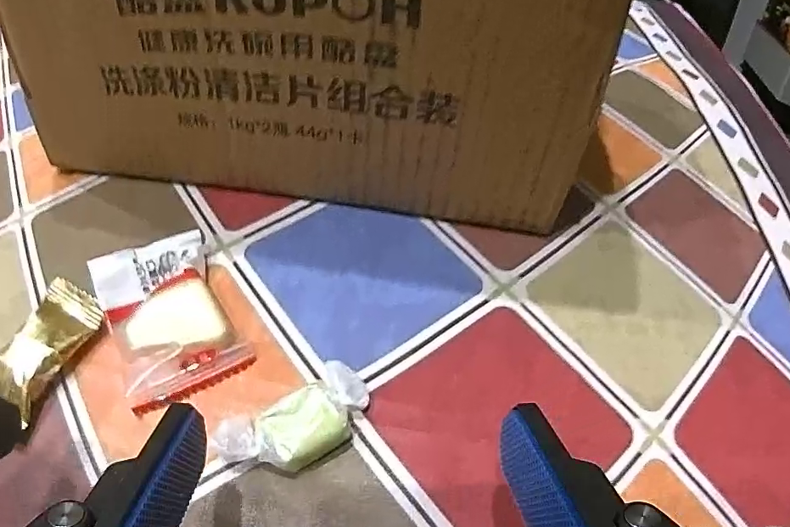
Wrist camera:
**Check which of the pale green candy located at (299,428) and the gold candy located at (69,317) is farther from the camera.**
the gold candy

**What does the pale green candy located at (299,428) measure across? (in cm)**
about 2.6 centimetres

**In this picture, how far from the camera is the cardboard box located at (366,2)? (in cm)**
about 13.8 centimetres

